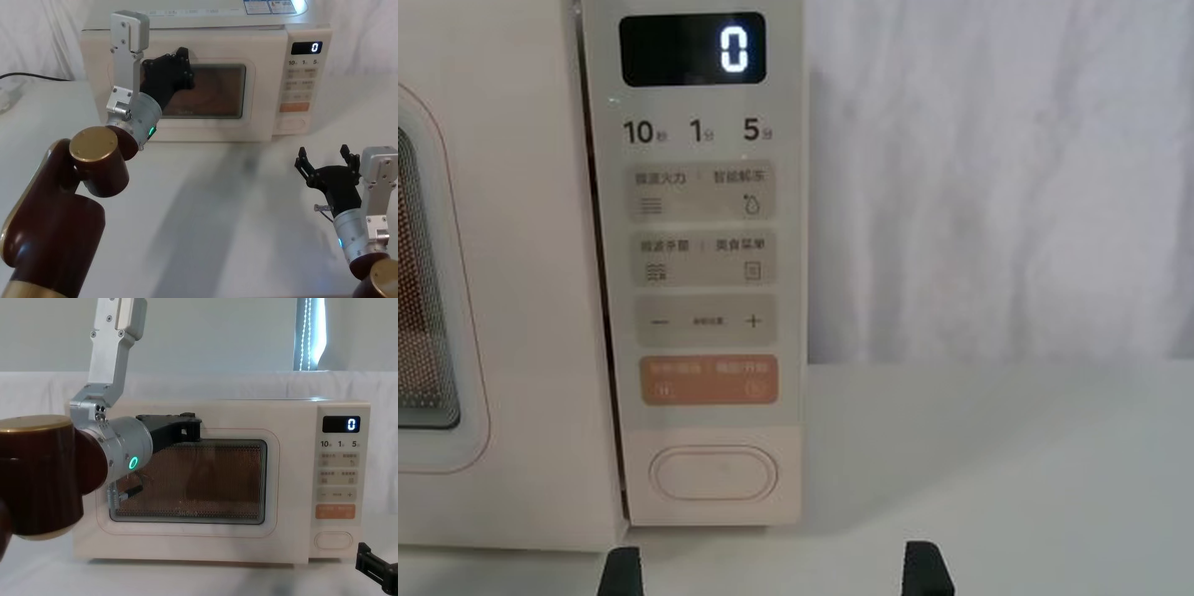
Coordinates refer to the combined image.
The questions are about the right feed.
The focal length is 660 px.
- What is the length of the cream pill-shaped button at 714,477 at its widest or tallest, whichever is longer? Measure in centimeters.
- Approximately 5.6 centimeters.
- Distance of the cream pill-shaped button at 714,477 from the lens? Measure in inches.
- The camera is 11.7 inches from the cream pill-shaped button at 714,477.
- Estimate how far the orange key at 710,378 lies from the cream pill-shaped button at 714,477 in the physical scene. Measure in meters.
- That's roughly 0.049 meters.
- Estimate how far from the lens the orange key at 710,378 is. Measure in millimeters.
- Approximately 280 millimeters.
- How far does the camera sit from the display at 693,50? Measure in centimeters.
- That's 23.6 centimeters.
